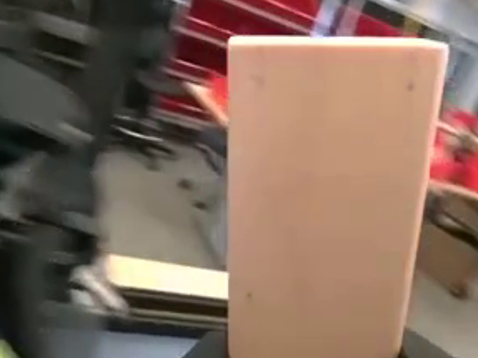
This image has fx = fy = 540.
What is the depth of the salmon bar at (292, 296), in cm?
8.7
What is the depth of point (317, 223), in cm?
8.3
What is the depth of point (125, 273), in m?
0.707
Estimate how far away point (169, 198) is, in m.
3.228
